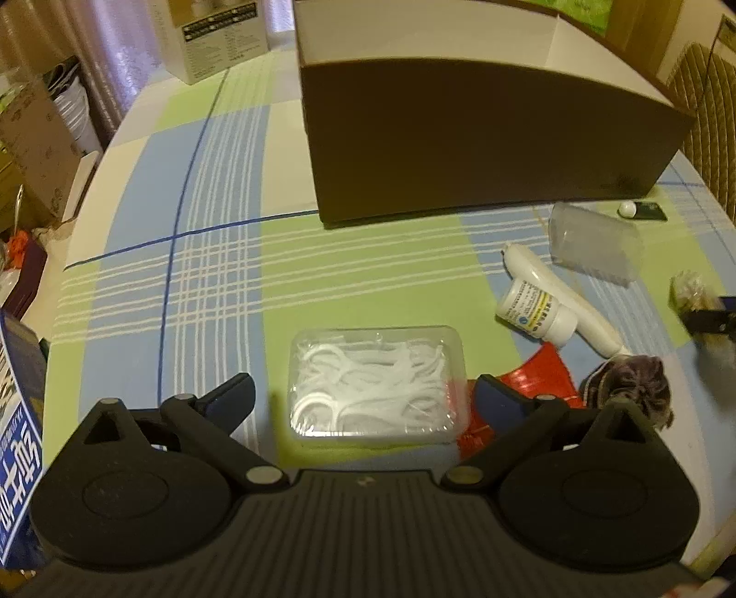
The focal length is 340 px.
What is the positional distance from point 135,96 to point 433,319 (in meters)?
1.563

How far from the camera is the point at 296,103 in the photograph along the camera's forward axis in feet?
1.056

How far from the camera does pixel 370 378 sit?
15.9 cm

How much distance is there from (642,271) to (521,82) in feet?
0.631

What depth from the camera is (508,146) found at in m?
0.193

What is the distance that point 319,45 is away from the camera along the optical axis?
308mm

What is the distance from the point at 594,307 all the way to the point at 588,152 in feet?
0.386

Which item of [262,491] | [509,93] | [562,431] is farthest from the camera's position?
[509,93]

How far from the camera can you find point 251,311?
0.675 ft

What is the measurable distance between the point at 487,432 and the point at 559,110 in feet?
0.639

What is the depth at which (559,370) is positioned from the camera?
14.8 centimetres

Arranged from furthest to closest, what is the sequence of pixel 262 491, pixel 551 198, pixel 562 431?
1. pixel 551 198
2. pixel 562 431
3. pixel 262 491

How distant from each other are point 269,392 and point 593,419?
158 mm

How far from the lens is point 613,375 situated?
0.155 m

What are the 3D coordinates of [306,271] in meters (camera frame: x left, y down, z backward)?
(0.038, -0.014, -0.221)

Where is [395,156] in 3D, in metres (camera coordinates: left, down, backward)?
(-0.018, -0.081, -0.191)

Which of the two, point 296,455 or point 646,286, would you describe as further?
point 646,286

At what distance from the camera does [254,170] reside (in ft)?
0.879

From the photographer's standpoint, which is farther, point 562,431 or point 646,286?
point 646,286

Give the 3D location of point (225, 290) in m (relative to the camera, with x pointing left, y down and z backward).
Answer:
(0.092, -0.002, -0.213)

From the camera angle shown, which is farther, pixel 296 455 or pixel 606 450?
pixel 296 455

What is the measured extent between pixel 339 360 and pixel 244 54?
1.509 ft

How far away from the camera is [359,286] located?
0.215 m
